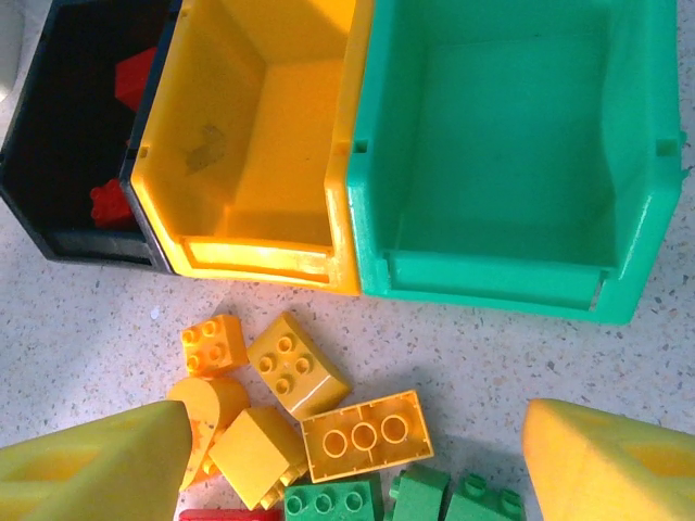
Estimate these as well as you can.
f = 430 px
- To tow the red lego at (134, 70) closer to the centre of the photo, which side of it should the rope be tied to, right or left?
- right
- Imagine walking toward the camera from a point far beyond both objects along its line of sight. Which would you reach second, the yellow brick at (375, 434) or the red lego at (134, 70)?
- the yellow brick
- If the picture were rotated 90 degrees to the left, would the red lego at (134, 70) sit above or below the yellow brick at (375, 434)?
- below
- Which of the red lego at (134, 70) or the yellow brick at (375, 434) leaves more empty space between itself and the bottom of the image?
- the red lego
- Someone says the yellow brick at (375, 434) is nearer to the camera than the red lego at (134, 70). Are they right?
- yes
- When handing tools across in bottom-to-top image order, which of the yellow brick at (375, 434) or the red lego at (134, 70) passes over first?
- the yellow brick
